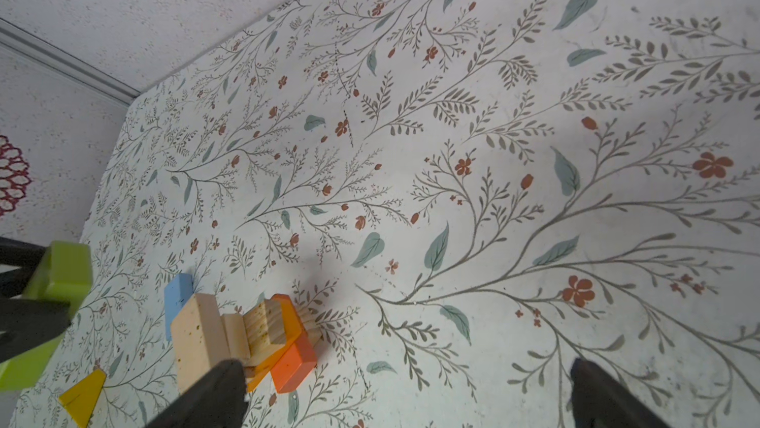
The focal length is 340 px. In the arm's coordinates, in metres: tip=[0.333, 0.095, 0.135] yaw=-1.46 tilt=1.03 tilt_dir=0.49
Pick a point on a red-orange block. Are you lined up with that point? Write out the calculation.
Red-orange block: at (295, 365)
Spot straight below the gripper: (522, 371)
Error right in the image: about -0.144 m
Error up in the image: about 0.004 m
Image right, in the arm's axes = (cos(yaw), sin(yaw)) = (cos(-1.46), sin(-1.46)) = (0.111, -0.994)
Image up, in the arm's axes = (-sin(yaw), cos(yaw)) = (0.994, 0.111)
Move = error right * image right + error up * image up = -0.144 * (0.111, -0.994) + 0.004 * (0.994, 0.111) = (-0.012, 0.144) m
New position = tip + move = (0.333, 0.095) + (-0.012, 0.144) = (0.321, 0.239) m
Length of the move = sqrt((-0.012)^2 + 0.144^2) = 0.144 m
Lined up (within 0.02 m)? 0.144 >= 0.02, so no
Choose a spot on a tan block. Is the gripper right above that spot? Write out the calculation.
Tan block: at (200, 345)
Spot straight below the gripper: (522, 371)
Error right in the image: about -0.163 m
Error up in the image: about 0.014 m
Image right, in the arm's axes = (cos(yaw), sin(yaw)) = (cos(-1.46), sin(-1.46)) = (0.111, -0.994)
Image up, in the arm's axes = (-sin(yaw), cos(yaw)) = (0.994, 0.111)
Move = error right * image right + error up * image up = -0.163 * (0.111, -0.994) + 0.014 * (0.994, 0.111) = (-0.004, 0.164) m
New position = tip + move = (0.333, 0.095) + (-0.004, 0.164) = (0.329, 0.259) m
Length of the move = sqrt((-0.004)^2 + 0.164^2) = 0.164 m
Lined up (within 0.02 m)? 0.164 >= 0.02, so no
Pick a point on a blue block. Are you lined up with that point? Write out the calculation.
Blue block: at (180, 286)
Spot straight below the gripper: (522, 371)
Error right in the image: about -0.353 m
Error up in the image: about 0.076 m
Image right, in the arm's axes = (cos(yaw), sin(yaw)) = (cos(-1.46), sin(-1.46)) = (0.111, -0.994)
Image up, in the arm's axes = (-sin(yaw), cos(yaw)) = (0.994, 0.111)
Move = error right * image right + error up * image up = -0.353 * (0.111, -0.994) + 0.076 * (0.994, 0.111) = (0.036, 0.359) m
New position = tip + move = (0.333, 0.095) + (0.036, 0.359) = (0.369, 0.454) m
Length of the move = sqrt(0.036^2 + 0.359^2) = 0.361 m
Lined up (within 0.02 m)? 0.361 >= 0.02, so no
